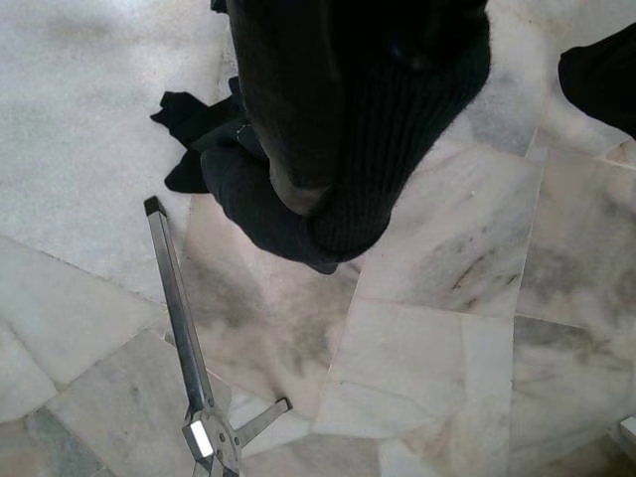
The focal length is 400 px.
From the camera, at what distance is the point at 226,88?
1.849 feet

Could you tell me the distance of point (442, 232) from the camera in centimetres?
68.6

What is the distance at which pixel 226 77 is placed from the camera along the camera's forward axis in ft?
1.838

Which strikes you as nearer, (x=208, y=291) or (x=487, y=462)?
(x=208, y=291)

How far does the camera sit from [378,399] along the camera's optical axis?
2.499 ft

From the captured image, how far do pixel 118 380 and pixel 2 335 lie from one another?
184mm

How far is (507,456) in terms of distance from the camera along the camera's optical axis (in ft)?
2.867

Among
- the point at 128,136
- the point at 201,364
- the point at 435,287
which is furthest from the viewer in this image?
the point at 435,287

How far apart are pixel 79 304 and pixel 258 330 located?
0.284m

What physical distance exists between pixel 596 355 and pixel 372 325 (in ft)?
1.740

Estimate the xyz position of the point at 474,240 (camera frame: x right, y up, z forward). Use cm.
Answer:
(27.8, 0.2, 70.2)

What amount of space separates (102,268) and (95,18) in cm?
34.9

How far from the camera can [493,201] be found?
0.686 metres

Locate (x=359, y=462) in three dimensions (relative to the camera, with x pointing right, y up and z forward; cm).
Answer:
(8.3, -45.0, 79.6)

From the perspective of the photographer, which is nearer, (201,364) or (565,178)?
(201,364)

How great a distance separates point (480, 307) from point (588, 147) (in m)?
0.342

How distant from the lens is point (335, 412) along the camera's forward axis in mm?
749

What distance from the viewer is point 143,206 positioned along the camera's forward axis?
1.925ft

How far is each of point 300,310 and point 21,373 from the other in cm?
45.8

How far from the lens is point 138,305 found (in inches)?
24.63

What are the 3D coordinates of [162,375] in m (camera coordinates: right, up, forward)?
(-0.265, -0.226, 0.664)

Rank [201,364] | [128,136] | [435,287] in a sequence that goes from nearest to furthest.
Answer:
[201,364] < [128,136] < [435,287]
